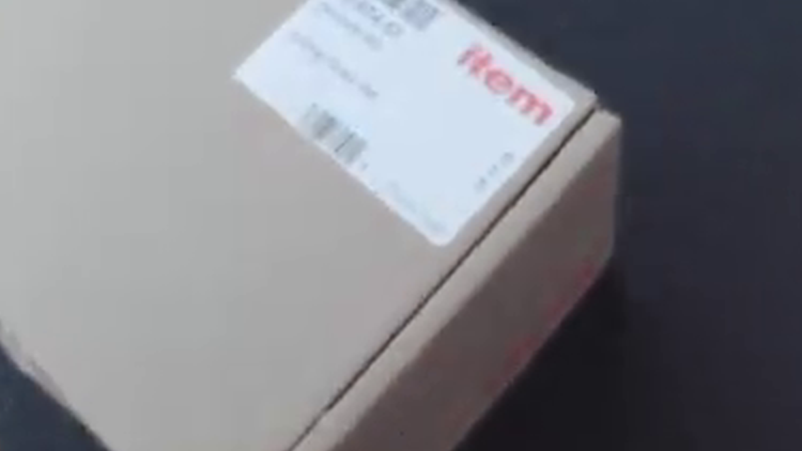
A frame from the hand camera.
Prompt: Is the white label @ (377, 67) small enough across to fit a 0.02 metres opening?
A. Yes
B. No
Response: B. No

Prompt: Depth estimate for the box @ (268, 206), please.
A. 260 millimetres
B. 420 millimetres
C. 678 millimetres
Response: A. 260 millimetres

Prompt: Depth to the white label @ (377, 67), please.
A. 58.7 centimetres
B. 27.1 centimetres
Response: B. 27.1 centimetres

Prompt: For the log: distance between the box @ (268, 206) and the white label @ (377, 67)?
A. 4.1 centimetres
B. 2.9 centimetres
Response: A. 4.1 centimetres

